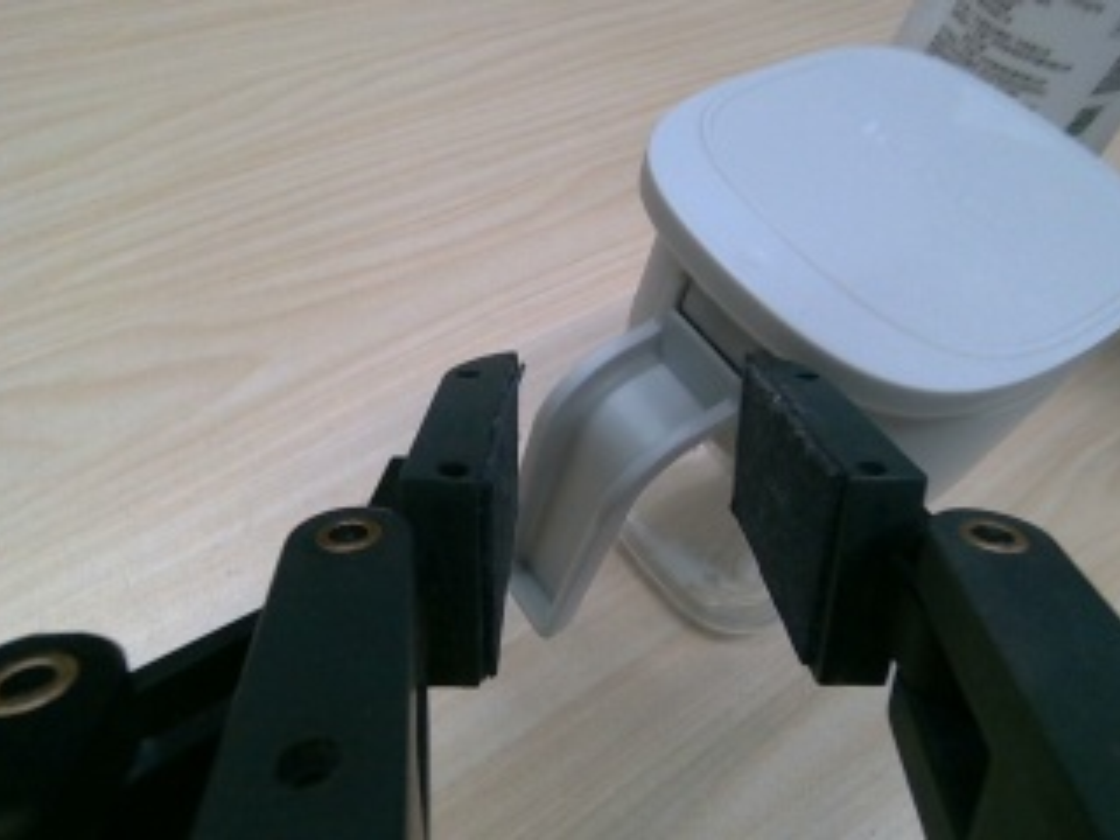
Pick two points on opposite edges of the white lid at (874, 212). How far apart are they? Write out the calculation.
Real size ≈ 7.4 cm
Opposite edges: (697, 94), (1084, 352)
Size in the image = √((1084 − 697)² + (352 − 94)²) = 465 px
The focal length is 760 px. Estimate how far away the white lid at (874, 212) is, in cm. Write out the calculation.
Depth = focal length × real size / size in the image = 760 × 7.4 / 465 = 12.1 cm
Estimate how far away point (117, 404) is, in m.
0.210
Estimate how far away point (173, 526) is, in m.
0.192
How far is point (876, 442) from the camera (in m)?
0.082
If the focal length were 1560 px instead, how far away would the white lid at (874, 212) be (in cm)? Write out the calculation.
Depth = focal length × real size / size in the image = 1560 × 7.4 / 465 = 24.8 cm
